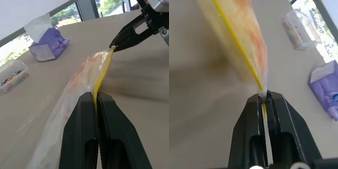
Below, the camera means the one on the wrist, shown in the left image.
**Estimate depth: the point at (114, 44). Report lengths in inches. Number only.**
10

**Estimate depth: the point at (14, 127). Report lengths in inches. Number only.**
10

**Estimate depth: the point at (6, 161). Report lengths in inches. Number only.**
8

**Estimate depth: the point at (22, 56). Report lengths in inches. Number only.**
23

